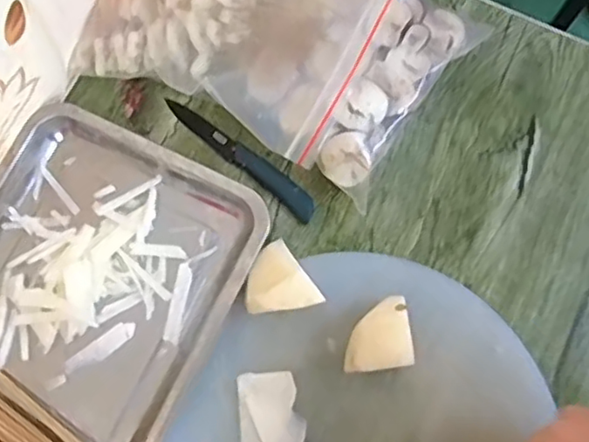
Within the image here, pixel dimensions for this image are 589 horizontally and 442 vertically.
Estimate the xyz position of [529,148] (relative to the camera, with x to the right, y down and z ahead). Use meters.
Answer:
(0.231, -0.071, 0.648)

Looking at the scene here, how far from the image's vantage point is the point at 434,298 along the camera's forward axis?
0.60 metres

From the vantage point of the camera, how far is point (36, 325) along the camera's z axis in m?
0.58

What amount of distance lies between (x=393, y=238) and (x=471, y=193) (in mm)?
90

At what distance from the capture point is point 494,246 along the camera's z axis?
24.68 inches

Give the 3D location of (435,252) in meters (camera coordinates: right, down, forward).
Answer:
(0.134, 0.030, 0.619)

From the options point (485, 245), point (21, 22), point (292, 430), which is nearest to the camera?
point (21, 22)

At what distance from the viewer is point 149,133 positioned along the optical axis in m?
0.64

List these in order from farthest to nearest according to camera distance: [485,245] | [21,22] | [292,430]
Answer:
[485,245], [292,430], [21,22]

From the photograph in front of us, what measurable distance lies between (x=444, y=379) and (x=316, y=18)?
347 mm

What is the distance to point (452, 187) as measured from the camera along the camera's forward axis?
2.089ft

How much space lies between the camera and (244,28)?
0.59m

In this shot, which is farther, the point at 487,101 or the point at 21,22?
the point at 487,101

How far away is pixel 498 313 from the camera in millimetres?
606

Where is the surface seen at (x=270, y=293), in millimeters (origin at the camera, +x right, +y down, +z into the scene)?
(-22, 64, 564)

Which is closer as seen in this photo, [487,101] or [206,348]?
[206,348]

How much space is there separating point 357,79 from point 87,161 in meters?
0.28

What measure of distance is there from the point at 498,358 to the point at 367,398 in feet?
0.41

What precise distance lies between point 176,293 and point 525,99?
15.66 inches

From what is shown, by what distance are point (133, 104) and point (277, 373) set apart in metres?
0.31

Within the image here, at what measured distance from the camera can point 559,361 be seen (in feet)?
1.97

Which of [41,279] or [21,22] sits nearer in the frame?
[21,22]

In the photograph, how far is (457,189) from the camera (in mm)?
637
